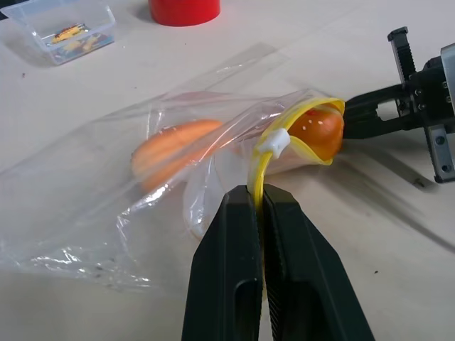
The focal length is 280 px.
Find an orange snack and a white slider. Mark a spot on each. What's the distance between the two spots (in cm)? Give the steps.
Orange snack: pixel (171, 140), depth ≈ 19.9 cm
White slider: pixel (277, 141), depth ≈ 9.3 cm
Difference across the image ≈ 5.7 cm
Depth difference = 19.9 − 9.3 = 10.6 cm
Distance = √(difference across the image² + depth difference²) = √(5.7² + 10.6²) = 12.0 cm
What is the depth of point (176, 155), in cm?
19.2
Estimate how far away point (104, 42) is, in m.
0.368
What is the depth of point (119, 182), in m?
0.211
